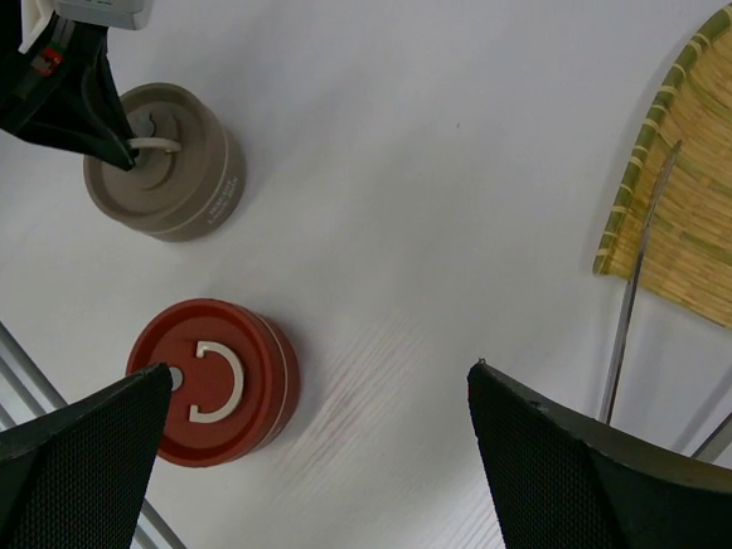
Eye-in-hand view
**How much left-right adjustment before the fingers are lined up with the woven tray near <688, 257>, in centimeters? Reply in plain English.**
Compared with the fingertips, the woven tray near <688, 257> sits off to the side by 22.7 cm to the right.

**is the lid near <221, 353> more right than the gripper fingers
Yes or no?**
No

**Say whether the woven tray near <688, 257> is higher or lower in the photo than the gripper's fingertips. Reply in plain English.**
The woven tray near <688, 257> is higher in the photo.

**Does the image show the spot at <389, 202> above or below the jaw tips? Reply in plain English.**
In the image, the spot at <389, 202> is above the jaw tips.

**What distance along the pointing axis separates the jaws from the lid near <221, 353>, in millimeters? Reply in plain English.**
Moving straight along its axis, the tool tip reaches the level of the lid near <221, 353> after 111 mm.

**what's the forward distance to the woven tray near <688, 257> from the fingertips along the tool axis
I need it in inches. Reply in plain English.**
The gripper's remaining advance to be level with the woven tray near <688, 257> is 5.4 in.

